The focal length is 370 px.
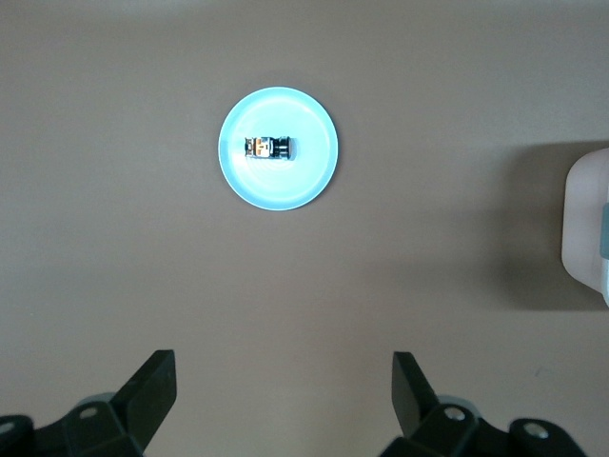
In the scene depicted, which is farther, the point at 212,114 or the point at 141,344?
the point at 141,344

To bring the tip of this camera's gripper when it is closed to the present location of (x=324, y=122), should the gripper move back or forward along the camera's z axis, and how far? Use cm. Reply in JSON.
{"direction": "forward", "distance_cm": 39.2}

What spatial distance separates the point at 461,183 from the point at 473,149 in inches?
2.11

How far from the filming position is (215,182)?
59.8 centimetres

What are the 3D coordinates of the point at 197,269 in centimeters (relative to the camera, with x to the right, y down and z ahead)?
(-18.6, 6.3, 62.2)

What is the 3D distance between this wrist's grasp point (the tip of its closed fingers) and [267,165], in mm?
451

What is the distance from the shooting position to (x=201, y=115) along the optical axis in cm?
58.5

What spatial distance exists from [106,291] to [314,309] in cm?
36.8

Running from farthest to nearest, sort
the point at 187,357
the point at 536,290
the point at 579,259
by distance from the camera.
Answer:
the point at 187,357, the point at 536,290, the point at 579,259

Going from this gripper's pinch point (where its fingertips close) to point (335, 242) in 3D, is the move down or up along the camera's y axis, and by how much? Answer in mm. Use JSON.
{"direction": "up", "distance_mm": 47}

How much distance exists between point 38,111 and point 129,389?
67.7 cm

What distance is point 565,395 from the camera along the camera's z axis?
593 mm

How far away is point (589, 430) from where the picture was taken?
59.8cm

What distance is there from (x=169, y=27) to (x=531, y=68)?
54.8cm

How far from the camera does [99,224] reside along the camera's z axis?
0.628 m

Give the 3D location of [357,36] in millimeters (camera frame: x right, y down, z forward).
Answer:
(74, -292, 547)

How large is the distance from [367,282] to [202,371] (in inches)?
13.07

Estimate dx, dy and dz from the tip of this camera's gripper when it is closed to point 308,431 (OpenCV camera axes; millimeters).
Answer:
(13, 288, 481)

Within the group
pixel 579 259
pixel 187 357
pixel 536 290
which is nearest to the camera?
pixel 579 259

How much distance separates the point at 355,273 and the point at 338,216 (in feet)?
0.317

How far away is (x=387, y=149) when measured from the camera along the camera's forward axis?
22.27 inches

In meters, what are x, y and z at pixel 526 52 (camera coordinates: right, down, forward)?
(0.317, -0.260, 0.528)

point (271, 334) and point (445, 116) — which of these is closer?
point (445, 116)

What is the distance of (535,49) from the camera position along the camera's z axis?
527mm

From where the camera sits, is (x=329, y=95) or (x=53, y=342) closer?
(x=329, y=95)

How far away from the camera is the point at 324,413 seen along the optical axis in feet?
2.093

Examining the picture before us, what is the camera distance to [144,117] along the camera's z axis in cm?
59.5
